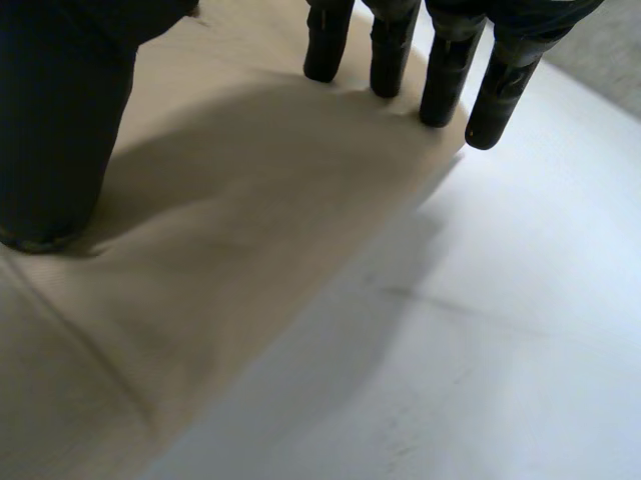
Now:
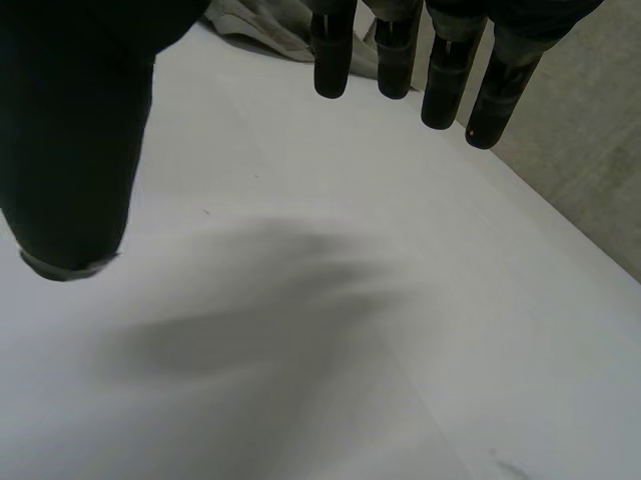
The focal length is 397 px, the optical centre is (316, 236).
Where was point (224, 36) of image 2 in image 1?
out of view
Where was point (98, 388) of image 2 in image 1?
out of view
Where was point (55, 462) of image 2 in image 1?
out of view
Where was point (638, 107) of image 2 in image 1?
out of view
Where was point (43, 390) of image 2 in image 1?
out of view
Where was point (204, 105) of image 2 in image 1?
out of view
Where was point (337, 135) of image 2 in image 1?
out of view
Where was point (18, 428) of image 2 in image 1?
out of view
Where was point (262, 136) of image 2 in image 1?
out of view
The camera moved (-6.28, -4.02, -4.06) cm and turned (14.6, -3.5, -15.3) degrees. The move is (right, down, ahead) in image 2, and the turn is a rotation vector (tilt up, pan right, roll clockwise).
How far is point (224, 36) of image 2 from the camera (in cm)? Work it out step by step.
In image 1: out of view, so can't triangulate
Depth: about 45.7 cm
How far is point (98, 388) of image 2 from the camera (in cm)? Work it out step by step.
In image 1: out of view, so can't triangulate
Depth: about 13.1 cm
